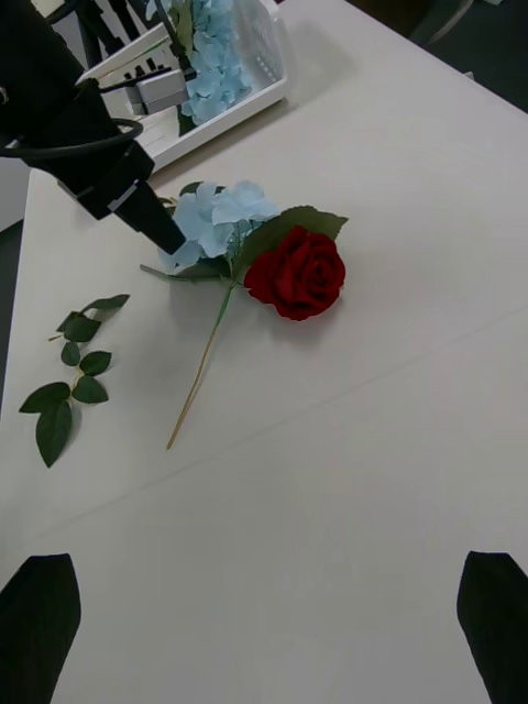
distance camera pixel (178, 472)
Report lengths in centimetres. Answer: 41.0 centimetres
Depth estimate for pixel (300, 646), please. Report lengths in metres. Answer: 0.300 metres
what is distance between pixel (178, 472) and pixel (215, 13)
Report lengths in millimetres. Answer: 674 millimetres
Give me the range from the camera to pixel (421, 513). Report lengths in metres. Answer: 0.313 metres
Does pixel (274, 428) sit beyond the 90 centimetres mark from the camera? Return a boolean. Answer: false
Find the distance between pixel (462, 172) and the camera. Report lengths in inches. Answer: 18.2 inches
